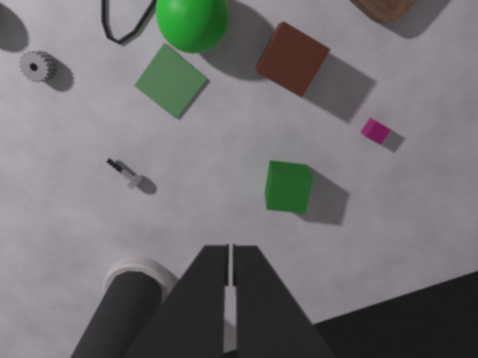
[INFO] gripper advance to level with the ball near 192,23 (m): 0.221
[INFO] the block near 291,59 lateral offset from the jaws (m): right: 0.055
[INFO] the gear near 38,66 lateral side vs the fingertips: left
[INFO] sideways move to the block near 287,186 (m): right: 0.060
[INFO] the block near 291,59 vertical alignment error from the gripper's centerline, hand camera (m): up: 0.056
